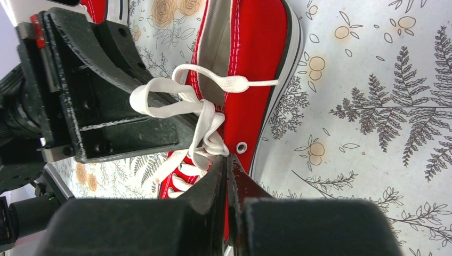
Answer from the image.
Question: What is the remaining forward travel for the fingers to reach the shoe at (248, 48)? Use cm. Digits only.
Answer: 3.6

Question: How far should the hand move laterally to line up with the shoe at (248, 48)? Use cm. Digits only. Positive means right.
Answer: 1.2

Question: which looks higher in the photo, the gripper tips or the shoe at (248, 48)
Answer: the shoe at (248, 48)

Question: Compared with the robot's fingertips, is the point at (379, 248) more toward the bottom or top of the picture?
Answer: bottom

